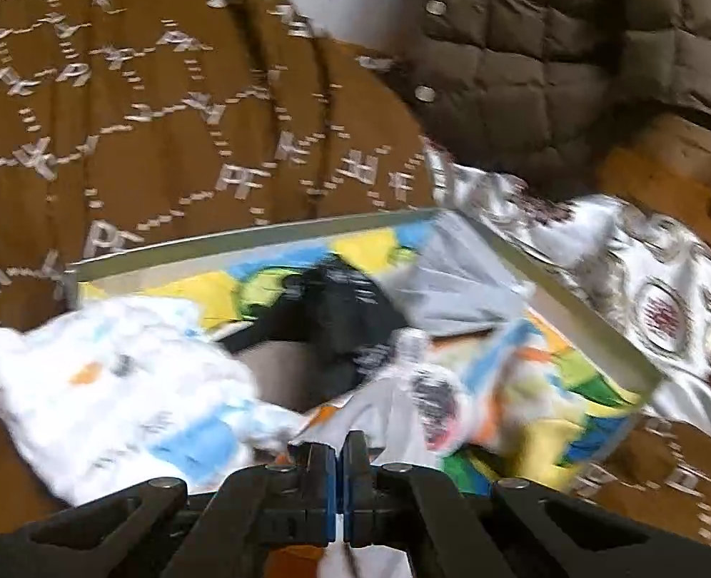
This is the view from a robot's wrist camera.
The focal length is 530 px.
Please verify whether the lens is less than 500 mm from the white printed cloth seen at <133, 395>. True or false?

true

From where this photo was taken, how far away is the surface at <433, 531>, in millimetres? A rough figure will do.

76 mm

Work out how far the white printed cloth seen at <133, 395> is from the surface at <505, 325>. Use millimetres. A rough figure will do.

221 mm

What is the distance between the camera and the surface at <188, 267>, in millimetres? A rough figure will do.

348 mm

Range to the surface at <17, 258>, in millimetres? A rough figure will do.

248 mm

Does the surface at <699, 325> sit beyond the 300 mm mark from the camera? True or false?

true

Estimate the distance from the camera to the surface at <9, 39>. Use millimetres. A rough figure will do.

322 mm

